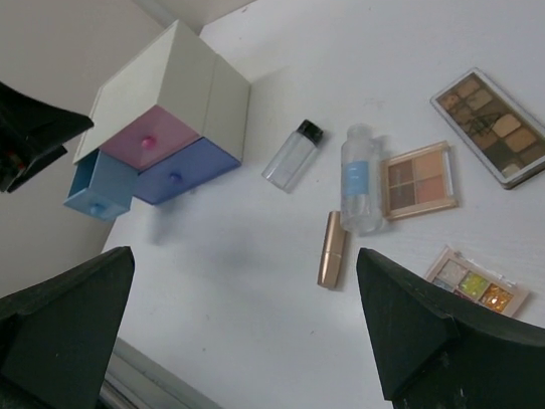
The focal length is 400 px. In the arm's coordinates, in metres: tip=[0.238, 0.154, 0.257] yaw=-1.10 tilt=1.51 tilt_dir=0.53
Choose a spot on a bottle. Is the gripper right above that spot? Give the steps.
Bottle: pixel (362, 215)
Where the gripper would land: (464, 370)
Offset right in the picture ≈ -0.044 m
Offset up in the picture ≈ 0.143 m
Picture right, in the arm's axes = (cos(yaw), sin(yaw)) = (cos(-1.10), sin(-1.10)) = (0.454, -0.891)
Picture up, in the arm's axes = (-sin(yaw), cos(yaw)) = (0.891, 0.454)
Move = offset right × picture right + offset up × picture up = -0.044 × (0.454, -0.891) + 0.143 × (0.891, 0.454) = (0.107, 0.104) m
Target = tip + move = (0.238, 0.154) + (0.107, 0.104) = (0.345, 0.258) m
Distance to move = √(0.107² + 0.104²) = 0.149 m
Lined up (within 0.02 m)? 0.149 ≥ 0.02, so no
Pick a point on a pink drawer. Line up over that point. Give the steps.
Pink drawer: pixel (156, 135)
Where the gripper would land: (464, 370)
Offset right in the picture ≈ -0.281 m
Offset up in the picture ≈ 0.333 m
Picture right, in the arm's axes = (cos(yaw), sin(yaw)) = (cos(-1.10), sin(-1.10)) = (0.454, -0.891)
Picture up, in the arm's axes = (-sin(yaw), cos(yaw)) = (0.891, 0.454)
Move = offset right × picture right + offset up × picture up = -0.281 × (0.454, -0.891) + 0.333 × (0.891, 0.454) = (0.169, 0.402) m
Target = tip + move = (0.238, 0.154) + (0.169, 0.402) = (0.407, 0.556) m
Distance to move = √(0.169² + 0.402²) = 0.436 m
Lined up to begin with (within 0.02 m)? 0.436 ≥ 0.02, so no
